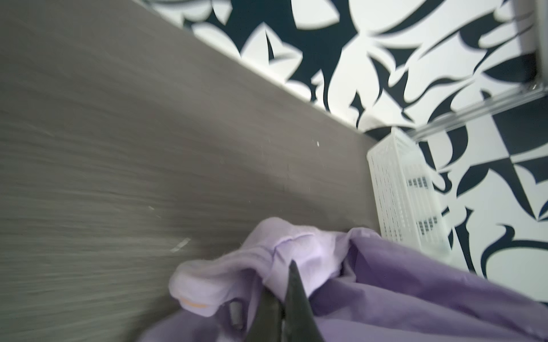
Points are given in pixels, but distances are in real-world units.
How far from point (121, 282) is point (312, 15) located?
47.2 centimetres

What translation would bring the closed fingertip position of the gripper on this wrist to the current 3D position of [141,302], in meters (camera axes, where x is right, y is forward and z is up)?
(-0.150, 0.113, -0.090)

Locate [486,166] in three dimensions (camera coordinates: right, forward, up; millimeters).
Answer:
(602, 561, -9)

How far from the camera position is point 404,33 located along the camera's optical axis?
399 millimetres

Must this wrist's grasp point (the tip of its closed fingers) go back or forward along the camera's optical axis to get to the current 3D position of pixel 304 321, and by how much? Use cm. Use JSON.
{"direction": "back", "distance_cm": 3.5}

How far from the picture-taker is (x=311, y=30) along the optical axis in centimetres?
38.9

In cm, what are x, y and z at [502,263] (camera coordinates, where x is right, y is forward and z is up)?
(58.0, 50.1, -24.5)

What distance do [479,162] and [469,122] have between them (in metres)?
0.126

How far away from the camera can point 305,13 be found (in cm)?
35.9

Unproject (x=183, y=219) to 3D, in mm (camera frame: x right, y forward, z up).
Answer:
(-129, 254, -69)

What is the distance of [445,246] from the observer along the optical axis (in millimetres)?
583

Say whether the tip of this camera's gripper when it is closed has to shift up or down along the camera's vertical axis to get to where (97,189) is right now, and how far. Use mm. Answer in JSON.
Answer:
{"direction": "up", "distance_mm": 24}

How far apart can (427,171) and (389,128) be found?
188 millimetres

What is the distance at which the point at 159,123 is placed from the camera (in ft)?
0.883

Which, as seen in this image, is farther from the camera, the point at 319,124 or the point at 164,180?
the point at 319,124

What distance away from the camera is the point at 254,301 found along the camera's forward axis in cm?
9.2

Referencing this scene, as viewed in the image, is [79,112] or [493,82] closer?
[79,112]

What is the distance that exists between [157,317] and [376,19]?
556 mm

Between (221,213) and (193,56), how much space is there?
0.851 ft

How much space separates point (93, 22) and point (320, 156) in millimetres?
441

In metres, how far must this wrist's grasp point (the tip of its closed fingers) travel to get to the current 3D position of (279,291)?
0.024

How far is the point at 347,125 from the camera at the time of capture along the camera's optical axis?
2.015 feet

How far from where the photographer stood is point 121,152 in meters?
0.233

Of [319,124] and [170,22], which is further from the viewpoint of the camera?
[319,124]

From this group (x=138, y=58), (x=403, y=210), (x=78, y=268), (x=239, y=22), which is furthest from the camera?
(x=403, y=210)

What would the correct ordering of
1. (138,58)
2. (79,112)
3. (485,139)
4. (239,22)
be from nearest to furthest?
(79,112) → (138,58) → (239,22) → (485,139)

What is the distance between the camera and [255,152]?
35.7 centimetres
